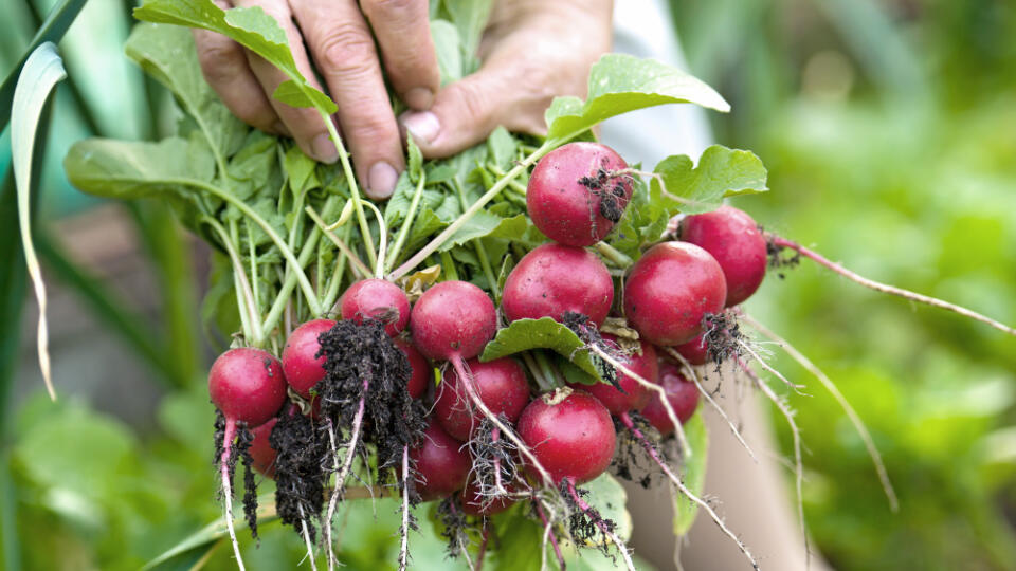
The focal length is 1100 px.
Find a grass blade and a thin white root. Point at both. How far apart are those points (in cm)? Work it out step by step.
Grass blade: at (23, 150), depth ≈ 39.1 cm
Thin white root: at (797, 445), depth ≈ 49.0 cm
Offset across the image ≈ 32.3 cm
Depth offset = 49.0 - 39.1 = 9.9 cm
Distance = √(offset across the image² + depth offset²) = √(32.3² + 9.9²) = 33.8 cm
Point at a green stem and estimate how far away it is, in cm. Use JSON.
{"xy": [469, 213], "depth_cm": 46.4}
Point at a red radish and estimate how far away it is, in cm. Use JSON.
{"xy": [242, 402], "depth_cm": 44.4}
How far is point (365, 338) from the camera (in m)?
0.422
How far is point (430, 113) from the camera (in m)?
0.519
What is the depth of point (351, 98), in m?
0.496
